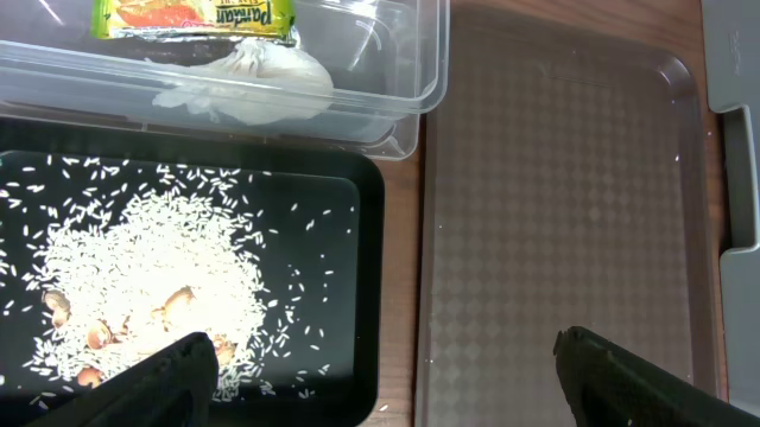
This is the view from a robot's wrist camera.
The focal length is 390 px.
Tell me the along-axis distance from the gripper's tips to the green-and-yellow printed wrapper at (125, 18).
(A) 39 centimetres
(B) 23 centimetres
(B) 23 centimetres

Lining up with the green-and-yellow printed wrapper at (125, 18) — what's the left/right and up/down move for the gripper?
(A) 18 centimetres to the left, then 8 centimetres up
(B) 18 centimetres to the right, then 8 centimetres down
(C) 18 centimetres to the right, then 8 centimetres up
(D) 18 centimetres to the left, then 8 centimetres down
(A) 18 centimetres to the left, then 8 centimetres up

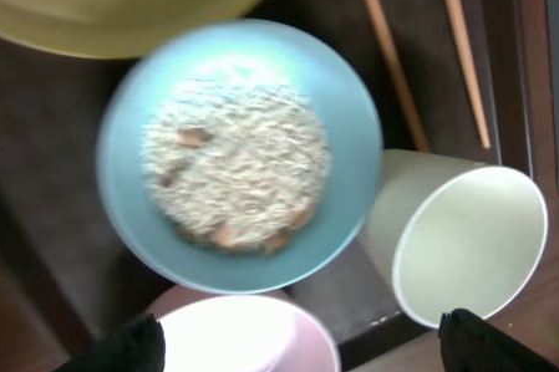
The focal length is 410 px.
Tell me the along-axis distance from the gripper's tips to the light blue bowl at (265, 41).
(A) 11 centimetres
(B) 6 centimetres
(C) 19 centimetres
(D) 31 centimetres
(A) 11 centimetres

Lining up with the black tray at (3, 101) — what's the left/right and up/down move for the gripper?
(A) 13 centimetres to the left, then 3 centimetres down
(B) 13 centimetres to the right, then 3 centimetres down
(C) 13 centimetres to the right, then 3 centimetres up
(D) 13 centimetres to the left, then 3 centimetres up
(D) 13 centimetres to the left, then 3 centimetres up

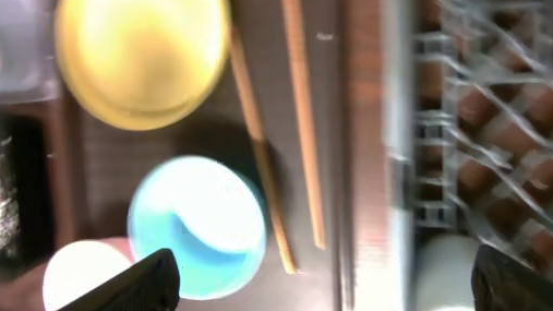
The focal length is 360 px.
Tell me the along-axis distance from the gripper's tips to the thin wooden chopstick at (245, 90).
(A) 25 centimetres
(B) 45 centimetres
(A) 25 centimetres

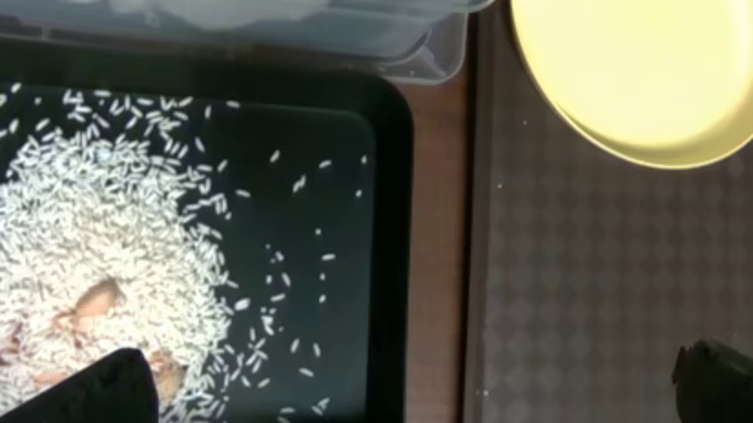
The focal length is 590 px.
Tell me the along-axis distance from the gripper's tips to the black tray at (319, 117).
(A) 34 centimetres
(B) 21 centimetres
(B) 21 centimetres

